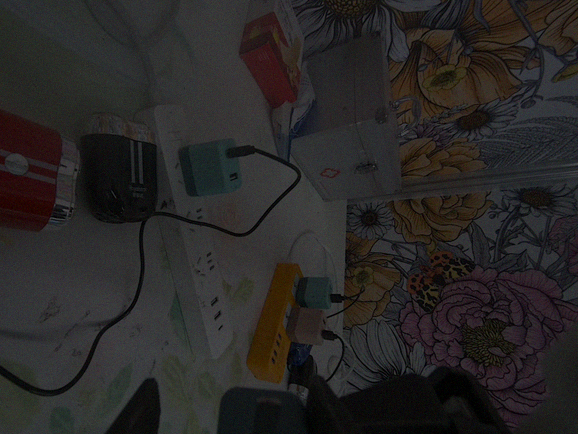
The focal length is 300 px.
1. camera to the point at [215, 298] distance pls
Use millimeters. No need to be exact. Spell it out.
two hundred eighty-five millimetres
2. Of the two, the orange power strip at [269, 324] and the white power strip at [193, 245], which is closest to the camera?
the white power strip
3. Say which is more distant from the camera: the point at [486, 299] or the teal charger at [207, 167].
the point at [486, 299]
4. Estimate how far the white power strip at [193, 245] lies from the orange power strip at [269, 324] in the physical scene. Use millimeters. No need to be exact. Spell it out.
one hundred ninety-two millimetres
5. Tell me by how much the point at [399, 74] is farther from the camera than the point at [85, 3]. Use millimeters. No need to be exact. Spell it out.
four hundred fourteen millimetres
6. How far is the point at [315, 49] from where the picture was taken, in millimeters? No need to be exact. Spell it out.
five hundred seventy-three millimetres
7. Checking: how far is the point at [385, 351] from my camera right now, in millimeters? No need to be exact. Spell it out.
eight hundred five millimetres
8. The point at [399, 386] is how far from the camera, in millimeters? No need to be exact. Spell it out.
one hundred thirty-five millimetres
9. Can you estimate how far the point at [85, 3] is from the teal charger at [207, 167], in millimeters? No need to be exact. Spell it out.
one hundred forty-three millimetres
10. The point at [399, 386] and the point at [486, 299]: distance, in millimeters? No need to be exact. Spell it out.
seven hundred sixty-four millimetres
